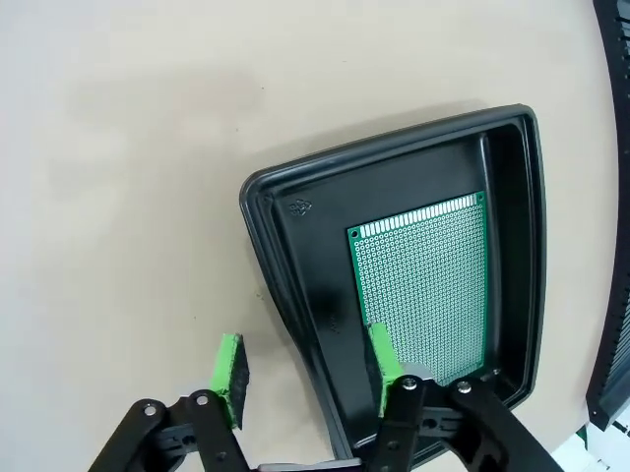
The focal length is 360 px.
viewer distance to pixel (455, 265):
17.3 centimetres
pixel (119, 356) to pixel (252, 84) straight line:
12.8 centimetres
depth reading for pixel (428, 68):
14.3 centimetres
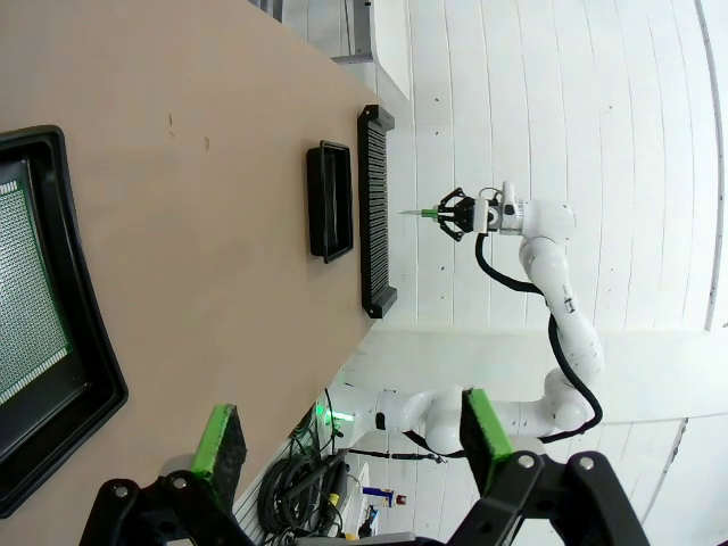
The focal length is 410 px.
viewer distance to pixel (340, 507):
112.5 centimetres
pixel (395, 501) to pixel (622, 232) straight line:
167.0 centimetres
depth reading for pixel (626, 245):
182.1 centimetres
